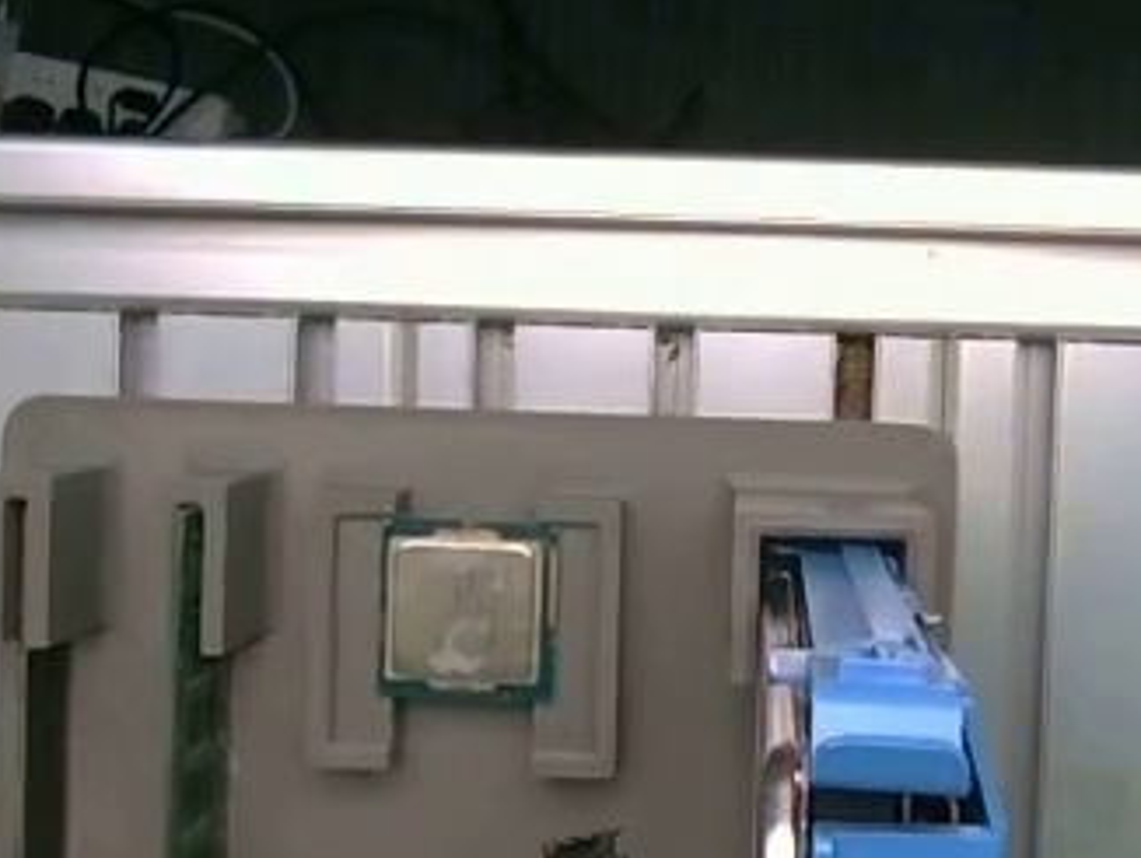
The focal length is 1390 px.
* **the processor chip at pixel (467, 586) span across:** 3.3 cm
